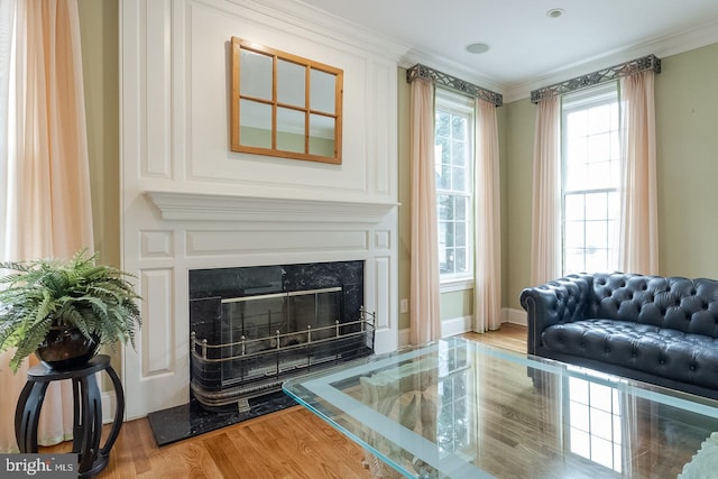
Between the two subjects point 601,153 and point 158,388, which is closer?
point 158,388

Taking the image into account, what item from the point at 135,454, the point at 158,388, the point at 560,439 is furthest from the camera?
the point at 158,388

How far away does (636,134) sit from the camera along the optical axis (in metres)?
3.52

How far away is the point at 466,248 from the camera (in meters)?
4.39

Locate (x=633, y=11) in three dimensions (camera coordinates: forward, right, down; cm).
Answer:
(300, 221, -184)

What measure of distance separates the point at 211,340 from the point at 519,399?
6.37 feet

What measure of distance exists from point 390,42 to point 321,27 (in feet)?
2.28

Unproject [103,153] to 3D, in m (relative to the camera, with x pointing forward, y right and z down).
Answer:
(2.25, -1.54, -0.52)

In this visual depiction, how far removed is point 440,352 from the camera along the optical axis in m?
2.20

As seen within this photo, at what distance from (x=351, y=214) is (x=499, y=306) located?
7.95 feet

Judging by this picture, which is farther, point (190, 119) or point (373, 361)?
point (190, 119)

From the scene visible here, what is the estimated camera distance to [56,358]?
1.64 meters

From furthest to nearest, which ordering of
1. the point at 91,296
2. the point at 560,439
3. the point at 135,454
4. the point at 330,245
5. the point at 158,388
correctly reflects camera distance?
1. the point at 330,245
2. the point at 158,388
3. the point at 135,454
4. the point at 91,296
5. the point at 560,439

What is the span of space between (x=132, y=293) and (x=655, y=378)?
3053 millimetres

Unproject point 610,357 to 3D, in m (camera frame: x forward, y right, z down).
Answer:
(2.48, 1.68, 0.78)

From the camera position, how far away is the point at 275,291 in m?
2.82

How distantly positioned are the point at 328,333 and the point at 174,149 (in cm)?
180

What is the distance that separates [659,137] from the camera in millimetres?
3504

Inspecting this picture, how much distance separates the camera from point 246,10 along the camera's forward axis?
2.68 m

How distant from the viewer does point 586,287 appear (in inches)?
126

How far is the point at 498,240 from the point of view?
4445 millimetres

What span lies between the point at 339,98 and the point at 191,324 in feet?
6.84

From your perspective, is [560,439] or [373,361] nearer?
[560,439]
